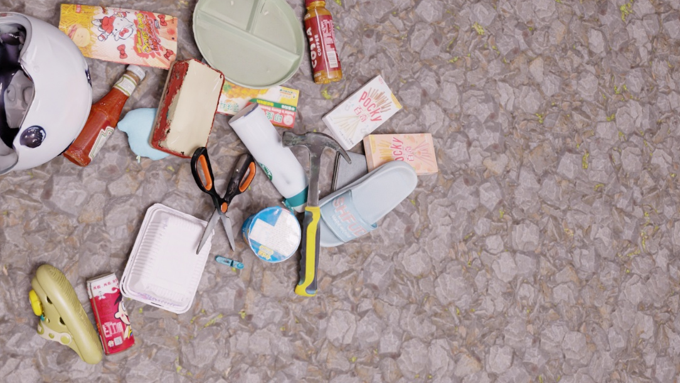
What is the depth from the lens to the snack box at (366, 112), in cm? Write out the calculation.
Edges: (333, 135), (391, 90)
Actual size across the line of sight ~ 15.1 cm
Size in the image = sqrt((391 - 333)**2 + (135 - 90)**2) = 73 px
Focal length ~ 580 px
Distance from the camera = focal length * actual size / size in the image = 580 * 15.1 / 73 = 120.0 cm
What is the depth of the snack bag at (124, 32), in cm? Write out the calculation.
Edges: (58, 27), (177, 42)
Actual size across the line of sight ~ 21.7 cm
Size in the image = sqrt((177 - 58)**2 + (42 - 27)**2) = 120 px
Distance from the camera = focal length * actual size / size in the image = 580 * 21.7 / 120 = 104.9 cm
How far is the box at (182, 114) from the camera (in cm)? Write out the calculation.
Edges: (201, 62), (174, 154)
Actual size across the line of sight ~ 17.1 cm
Size in the image = sqrt((201 - 174)**2 + (154 - 62)**2) = 96 px
Distance from the camera = focal length * actual size / size in the image = 580 * 17.1 / 96 = 103.3 cm
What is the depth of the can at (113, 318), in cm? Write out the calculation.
Edges: (100, 275), (120, 351)
Actual size across the line of sight ~ 13.6 cm
Size in the image = sqrt((120 - 100)**2 + (351 - 275)**2) = 79 px
Distance from the camera = focal length * actual size / size in the image = 580 * 13.6 / 79 = 99.8 cm
